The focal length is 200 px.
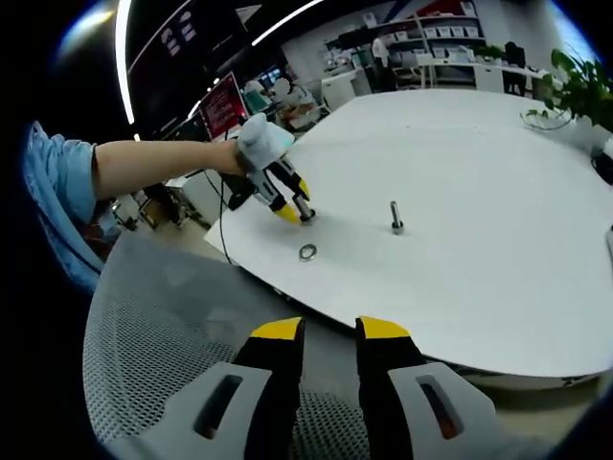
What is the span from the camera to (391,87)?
351.4 cm

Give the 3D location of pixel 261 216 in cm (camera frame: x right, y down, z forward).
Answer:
(-16.1, -3.4, 52.3)

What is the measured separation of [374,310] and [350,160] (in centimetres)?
41.5

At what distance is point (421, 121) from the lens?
0.552 meters

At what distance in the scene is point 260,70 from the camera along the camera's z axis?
378.2cm

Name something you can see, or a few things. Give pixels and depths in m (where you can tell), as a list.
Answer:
- plant (576, 85)
- grey mesh chair (163, 325)
- tall threaded stud (396, 218): 0.296 m
- flat metal washer (308, 252): 0.365 m
- short metal cylinder (304, 213): 0.403 m

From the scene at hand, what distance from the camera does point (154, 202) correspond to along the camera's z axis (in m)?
3.309

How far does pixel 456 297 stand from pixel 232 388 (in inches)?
10.21

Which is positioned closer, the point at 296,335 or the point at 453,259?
the point at 296,335

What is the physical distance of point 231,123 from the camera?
731 millimetres

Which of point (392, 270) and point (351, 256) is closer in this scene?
point (392, 270)

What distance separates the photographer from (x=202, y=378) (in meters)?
0.048

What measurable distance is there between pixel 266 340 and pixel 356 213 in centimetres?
32.6

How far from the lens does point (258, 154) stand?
264mm

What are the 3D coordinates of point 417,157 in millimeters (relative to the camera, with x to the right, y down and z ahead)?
(231, -172, 428)

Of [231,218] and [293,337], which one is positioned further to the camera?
[231,218]

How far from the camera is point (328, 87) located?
119.73 inches

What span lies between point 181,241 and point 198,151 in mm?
3173
